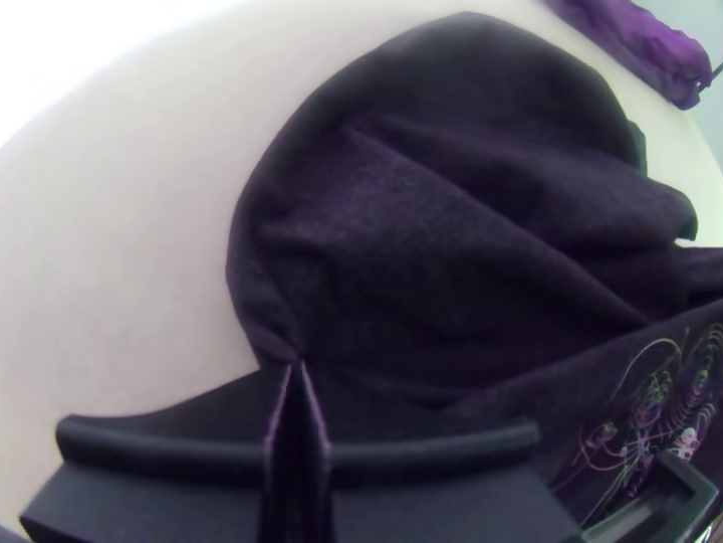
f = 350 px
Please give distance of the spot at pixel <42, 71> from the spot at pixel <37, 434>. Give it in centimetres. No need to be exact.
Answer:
22cm.
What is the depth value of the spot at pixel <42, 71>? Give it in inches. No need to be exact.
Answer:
5in.
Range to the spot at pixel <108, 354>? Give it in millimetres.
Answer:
103mm.
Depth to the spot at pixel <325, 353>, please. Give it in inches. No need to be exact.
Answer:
4in.
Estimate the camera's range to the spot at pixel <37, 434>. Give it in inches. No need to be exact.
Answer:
3in.
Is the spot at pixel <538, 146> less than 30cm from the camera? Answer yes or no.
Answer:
Yes.
